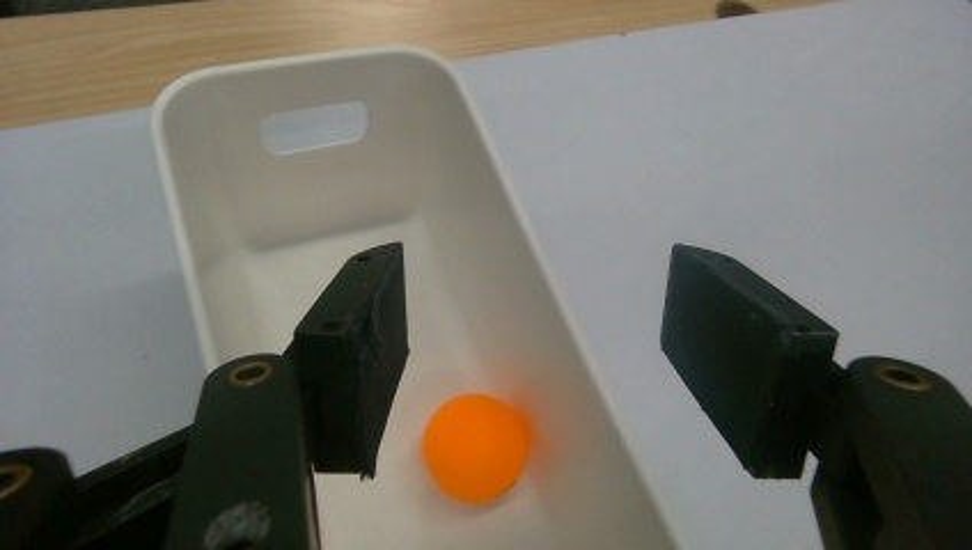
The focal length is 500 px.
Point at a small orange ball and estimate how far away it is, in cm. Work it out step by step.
Pixel: (477, 434)
Endpoints: (458, 499), (492, 397)
Span in pixels = sqrt((492 - 458)^2 + (499 - 397)^2) = 108 px
True span: about 4.3 cm
Depth = focal length * true span / span in pixels = 500 * 4.3 / 108 = 19.9 cm
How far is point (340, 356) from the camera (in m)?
0.07
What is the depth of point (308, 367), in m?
0.07
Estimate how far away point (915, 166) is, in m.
0.36
